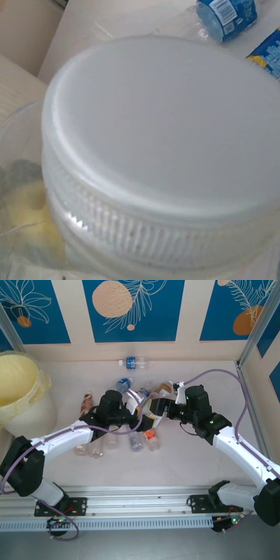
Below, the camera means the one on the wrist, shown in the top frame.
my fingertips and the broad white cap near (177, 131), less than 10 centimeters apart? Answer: Yes
